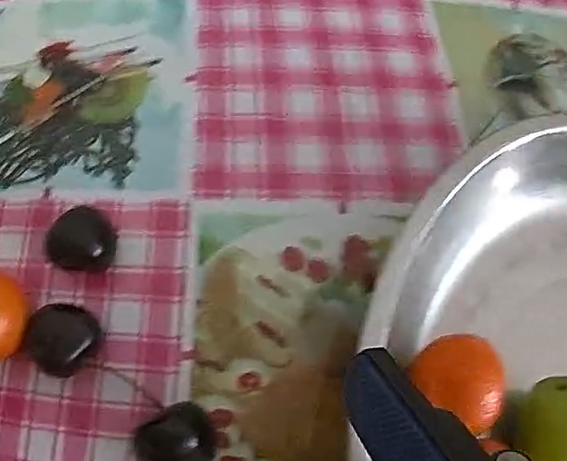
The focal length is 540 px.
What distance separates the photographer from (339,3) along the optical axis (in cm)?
25.5

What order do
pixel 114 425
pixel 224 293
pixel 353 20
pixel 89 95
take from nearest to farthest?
pixel 114 425, pixel 224 293, pixel 89 95, pixel 353 20

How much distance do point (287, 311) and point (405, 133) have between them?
0.310 ft

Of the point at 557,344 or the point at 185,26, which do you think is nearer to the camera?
the point at 557,344

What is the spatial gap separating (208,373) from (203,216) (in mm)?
60

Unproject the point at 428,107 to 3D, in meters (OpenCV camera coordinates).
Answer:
(0.069, -0.054, 0.235)

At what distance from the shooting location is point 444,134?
23.1 centimetres

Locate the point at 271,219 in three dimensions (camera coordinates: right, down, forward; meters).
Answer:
(-0.005, -0.004, 0.207)

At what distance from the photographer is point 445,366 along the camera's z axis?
6.42 inches

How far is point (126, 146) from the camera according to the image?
0.215 m

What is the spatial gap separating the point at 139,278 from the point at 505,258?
5.83 inches

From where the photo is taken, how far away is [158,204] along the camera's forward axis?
0.674 ft

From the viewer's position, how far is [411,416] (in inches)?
3.62

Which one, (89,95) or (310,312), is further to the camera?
(89,95)

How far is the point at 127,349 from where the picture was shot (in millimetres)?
183

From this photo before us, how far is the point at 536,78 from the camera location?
0.249m

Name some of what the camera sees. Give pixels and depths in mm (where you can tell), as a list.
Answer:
- oval green fruit [560, 428]
- smooth orange mandarin [461, 379]: 159 mm

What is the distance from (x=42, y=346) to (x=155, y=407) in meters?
0.045
